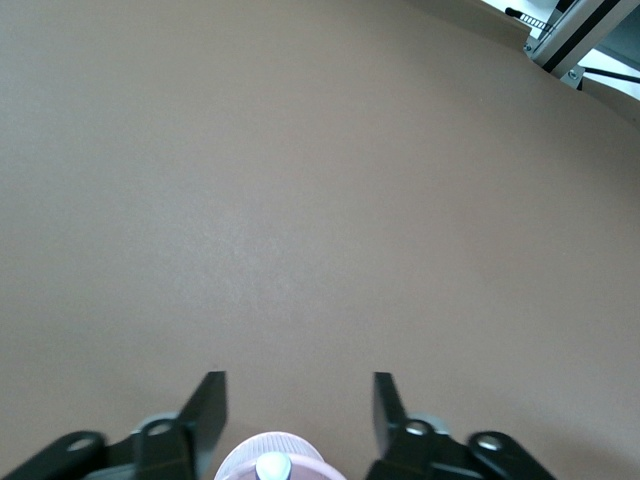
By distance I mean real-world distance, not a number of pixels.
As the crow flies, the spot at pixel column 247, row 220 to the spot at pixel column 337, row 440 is 178 millimeters.
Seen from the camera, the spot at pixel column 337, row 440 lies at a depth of 273 millimeters.
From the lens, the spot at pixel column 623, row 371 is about 318 millimeters away.
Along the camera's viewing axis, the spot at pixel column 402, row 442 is 106 millimeters out.
